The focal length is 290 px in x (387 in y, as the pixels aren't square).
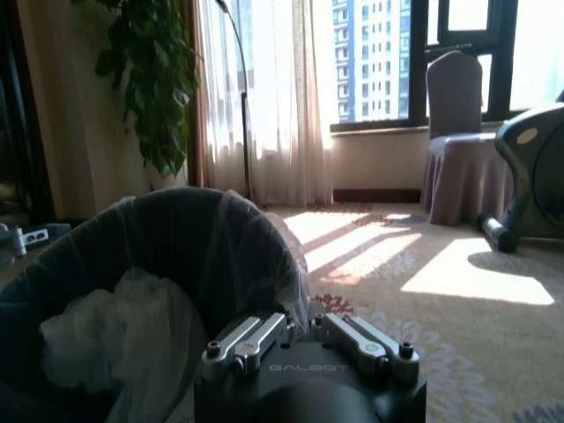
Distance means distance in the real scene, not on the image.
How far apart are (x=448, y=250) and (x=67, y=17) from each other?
281.7cm

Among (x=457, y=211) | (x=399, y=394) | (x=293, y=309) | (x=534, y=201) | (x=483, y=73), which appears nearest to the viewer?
(x=399, y=394)

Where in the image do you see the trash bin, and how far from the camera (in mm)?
[184, 230], 249 mm

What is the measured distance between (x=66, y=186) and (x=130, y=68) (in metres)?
0.964

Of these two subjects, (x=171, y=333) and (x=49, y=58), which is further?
(x=49, y=58)

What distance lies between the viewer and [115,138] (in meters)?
2.455

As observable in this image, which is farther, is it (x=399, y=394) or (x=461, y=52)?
(x=461, y=52)

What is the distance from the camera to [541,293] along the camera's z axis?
110.2 centimetres

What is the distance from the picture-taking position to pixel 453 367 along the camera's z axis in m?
0.815

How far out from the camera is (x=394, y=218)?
212.7cm

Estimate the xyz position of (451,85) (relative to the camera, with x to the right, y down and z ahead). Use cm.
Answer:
(129.1, -77.0, 218.8)

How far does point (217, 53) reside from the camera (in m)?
2.828

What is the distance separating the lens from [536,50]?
2156mm

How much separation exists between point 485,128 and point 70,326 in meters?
2.675

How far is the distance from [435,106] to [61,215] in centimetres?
312.1

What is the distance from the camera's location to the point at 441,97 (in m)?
2.204

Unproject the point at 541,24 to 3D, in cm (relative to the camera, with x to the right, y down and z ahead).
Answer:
(191.3, -108.2, 211.5)

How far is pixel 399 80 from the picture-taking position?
8.232 feet

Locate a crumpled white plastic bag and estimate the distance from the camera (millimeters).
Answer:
(111, 322), 202 millimeters
